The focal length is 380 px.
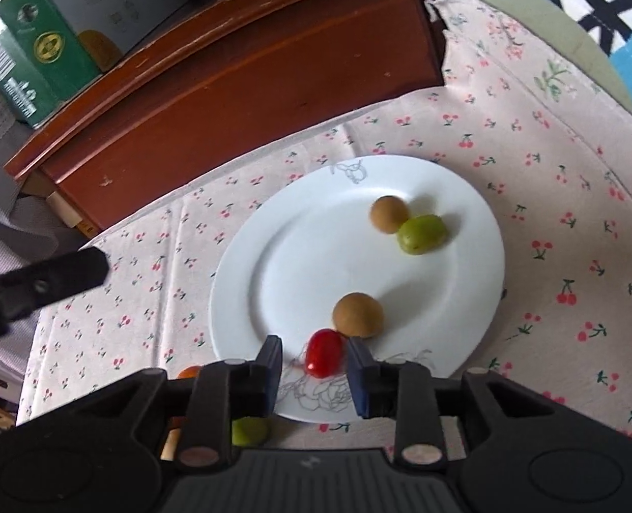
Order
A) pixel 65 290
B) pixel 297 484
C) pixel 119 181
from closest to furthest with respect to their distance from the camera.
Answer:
pixel 297 484
pixel 65 290
pixel 119 181

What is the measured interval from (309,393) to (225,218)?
0.652ft

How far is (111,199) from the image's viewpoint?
387 mm

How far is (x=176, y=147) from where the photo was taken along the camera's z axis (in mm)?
356

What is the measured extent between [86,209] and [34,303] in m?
0.329

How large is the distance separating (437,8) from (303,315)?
279 mm

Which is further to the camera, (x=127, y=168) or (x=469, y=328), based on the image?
(x=127, y=168)

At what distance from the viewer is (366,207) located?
0.281m

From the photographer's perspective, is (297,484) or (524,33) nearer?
(297,484)

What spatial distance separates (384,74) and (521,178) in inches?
6.66

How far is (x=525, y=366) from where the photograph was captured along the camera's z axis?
0.562 feet

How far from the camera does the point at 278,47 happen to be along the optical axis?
296 mm

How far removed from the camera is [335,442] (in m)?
0.190

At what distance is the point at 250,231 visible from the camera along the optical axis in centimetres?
30.3

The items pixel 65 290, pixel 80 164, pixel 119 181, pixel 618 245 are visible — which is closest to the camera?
pixel 65 290

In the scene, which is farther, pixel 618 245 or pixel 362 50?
pixel 362 50

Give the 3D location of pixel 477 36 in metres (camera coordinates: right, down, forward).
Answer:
(0.127, -0.173, 0.242)

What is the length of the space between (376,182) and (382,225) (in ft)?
0.158

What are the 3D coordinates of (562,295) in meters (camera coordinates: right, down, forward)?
(0.142, 0.022, 0.184)

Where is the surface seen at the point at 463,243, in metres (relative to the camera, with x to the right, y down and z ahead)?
(0.091, -0.008, 0.222)

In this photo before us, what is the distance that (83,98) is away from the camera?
0.906 feet

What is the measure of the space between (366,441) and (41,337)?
413mm

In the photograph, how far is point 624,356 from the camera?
0.145 meters
